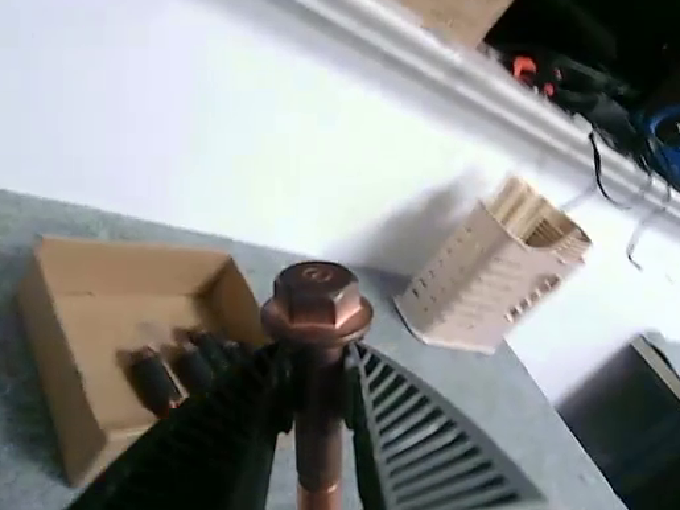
* **lens-to-bolt at (x=318, y=317) distance:** 115 millimetres
* **lens-to-point (x=407, y=89) distance:** 559 millimetres
* **lens-to-point (x=597, y=427) distance:** 1291 millimetres
* **lens-to-point (x=419, y=482) distance:** 86 millimetres
* **lens-to-point (x=89, y=431) distance:** 310 millimetres
* **lens-to-point (x=507, y=449) distance:** 586 millimetres
* **measured depth of point (x=638, y=98):** 801 millimetres
